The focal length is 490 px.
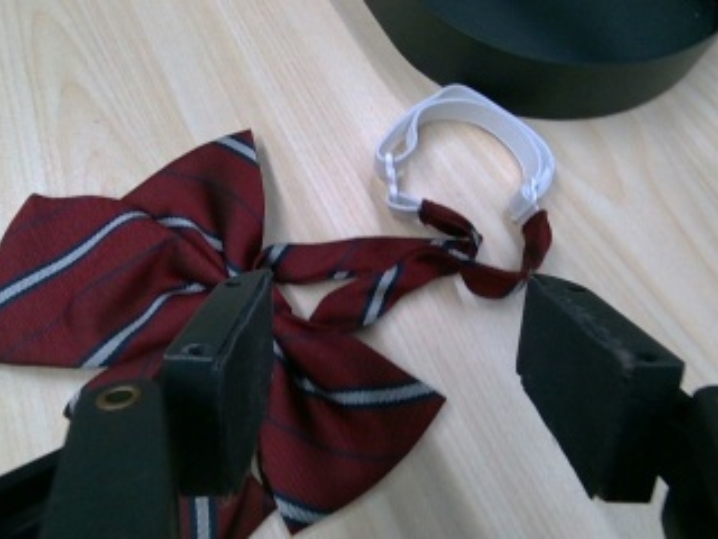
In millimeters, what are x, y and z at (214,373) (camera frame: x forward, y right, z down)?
(67, -20, 14)

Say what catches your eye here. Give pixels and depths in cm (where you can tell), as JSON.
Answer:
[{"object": "white strap", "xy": [456, 104], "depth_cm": 18.6}, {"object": "dark red bow tie", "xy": [180, 266]}]

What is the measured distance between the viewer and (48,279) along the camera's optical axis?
0.157m

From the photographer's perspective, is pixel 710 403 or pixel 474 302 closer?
pixel 710 403

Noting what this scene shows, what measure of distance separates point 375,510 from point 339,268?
0.252ft

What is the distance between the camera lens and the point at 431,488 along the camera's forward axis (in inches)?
5.89

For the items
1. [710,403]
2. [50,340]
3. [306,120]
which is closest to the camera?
[710,403]

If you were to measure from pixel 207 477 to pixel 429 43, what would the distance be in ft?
0.566

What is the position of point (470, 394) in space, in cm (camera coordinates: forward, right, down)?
(15.9, 3.6, 4.1)

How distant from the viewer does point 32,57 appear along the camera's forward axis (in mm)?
204

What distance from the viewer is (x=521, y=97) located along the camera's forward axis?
0.188 m

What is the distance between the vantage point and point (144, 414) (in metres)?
0.061

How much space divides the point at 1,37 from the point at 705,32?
0.990ft

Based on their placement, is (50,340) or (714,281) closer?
(50,340)

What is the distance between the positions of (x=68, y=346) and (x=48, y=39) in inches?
5.69

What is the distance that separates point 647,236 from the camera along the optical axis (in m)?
0.179

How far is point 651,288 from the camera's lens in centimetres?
17.3

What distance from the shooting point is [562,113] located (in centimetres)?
19.3
